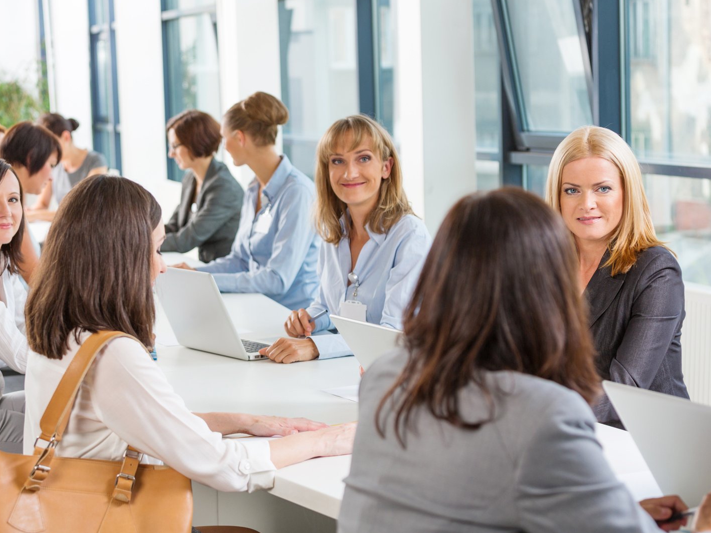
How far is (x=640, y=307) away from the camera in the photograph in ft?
6.36

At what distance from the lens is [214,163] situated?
14.6 feet

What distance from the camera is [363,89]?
5.46 m

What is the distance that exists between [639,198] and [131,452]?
1261 millimetres

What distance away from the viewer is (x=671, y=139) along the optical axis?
11.7ft

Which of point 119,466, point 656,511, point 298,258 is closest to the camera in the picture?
point 656,511

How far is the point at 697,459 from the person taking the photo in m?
1.25

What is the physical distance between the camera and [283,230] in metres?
3.50

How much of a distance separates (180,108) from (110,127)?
158cm

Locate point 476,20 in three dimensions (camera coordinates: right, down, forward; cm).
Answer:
(63, -127, 452)

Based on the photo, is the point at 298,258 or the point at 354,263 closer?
the point at 354,263

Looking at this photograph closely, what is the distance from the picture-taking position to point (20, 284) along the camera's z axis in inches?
113

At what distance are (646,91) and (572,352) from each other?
2832 millimetres

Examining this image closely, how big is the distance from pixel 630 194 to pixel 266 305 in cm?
159

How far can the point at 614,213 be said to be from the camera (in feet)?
6.63

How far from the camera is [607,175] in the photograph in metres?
2.03

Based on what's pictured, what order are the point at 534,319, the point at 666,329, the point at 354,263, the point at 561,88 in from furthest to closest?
the point at 561,88
the point at 354,263
the point at 666,329
the point at 534,319

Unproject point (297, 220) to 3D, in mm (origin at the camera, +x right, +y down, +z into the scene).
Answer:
(-229, -184, 3471)

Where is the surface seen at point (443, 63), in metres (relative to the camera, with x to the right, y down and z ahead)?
(0.43, -0.98, 4.22)

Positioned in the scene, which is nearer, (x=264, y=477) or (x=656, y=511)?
(x=656, y=511)

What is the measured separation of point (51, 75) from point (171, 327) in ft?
26.1

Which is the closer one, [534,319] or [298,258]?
[534,319]

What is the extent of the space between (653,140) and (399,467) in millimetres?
2959
